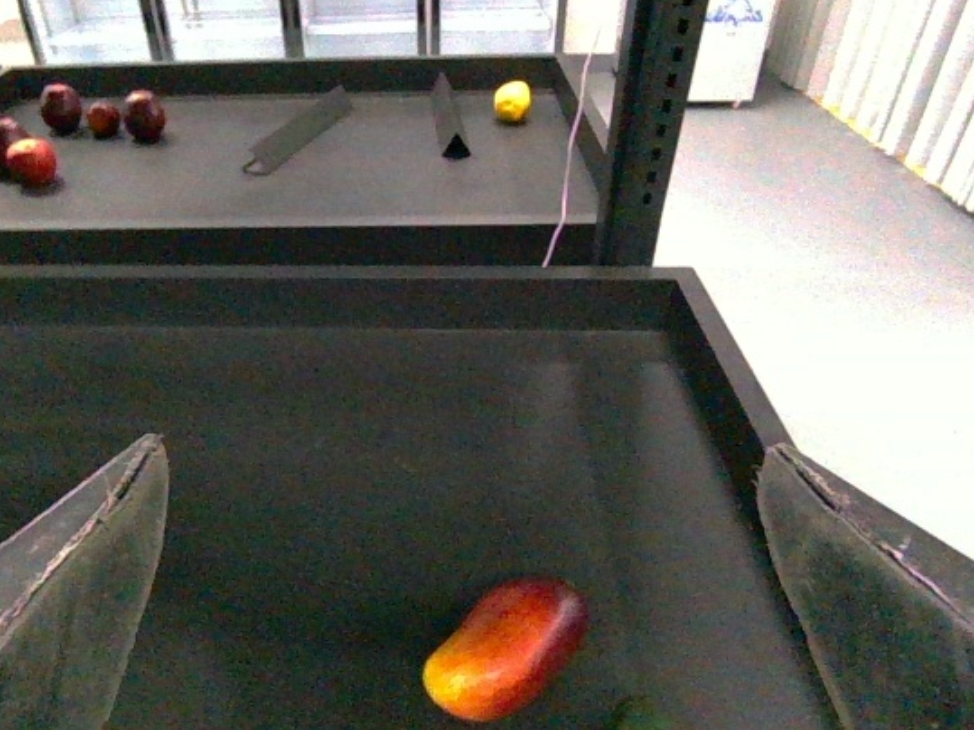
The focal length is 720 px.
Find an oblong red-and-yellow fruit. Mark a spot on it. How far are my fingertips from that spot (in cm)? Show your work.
Where the fingertips would meet: at (460, 466), depth ≈ 10.0 cm
Oblong red-and-yellow fruit: at (506, 649), depth ≈ 45.4 cm
Ahead = object depth − fingertip depth = 45.4 − 10.0 = 35.4 cm
Right of the fingertips ≈ 5.8 cm
Down from the fingertips ≈ 19.6 cm
Straight-line distance = √(ahead² + right² + down²) = √(35.4² + 5.8² + 19.6²) = 40.9 cm
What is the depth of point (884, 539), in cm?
7.8
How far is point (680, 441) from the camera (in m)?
0.680
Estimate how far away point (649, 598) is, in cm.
53.2
